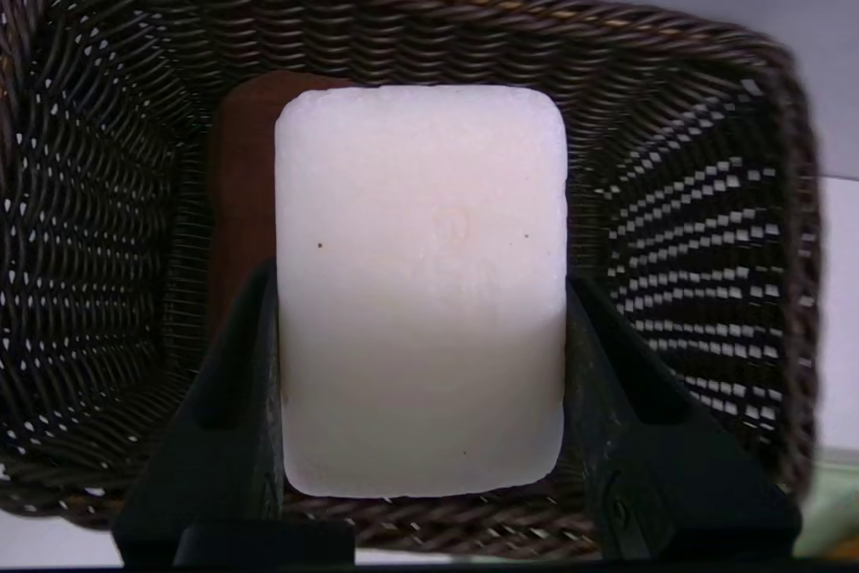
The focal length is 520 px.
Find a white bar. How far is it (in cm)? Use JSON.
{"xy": [417, 286], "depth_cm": 10.8}
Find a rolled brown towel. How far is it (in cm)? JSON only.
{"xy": [242, 183], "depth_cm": 25.3}
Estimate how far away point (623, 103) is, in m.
0.228
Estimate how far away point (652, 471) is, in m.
0.075
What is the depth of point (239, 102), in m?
0.244
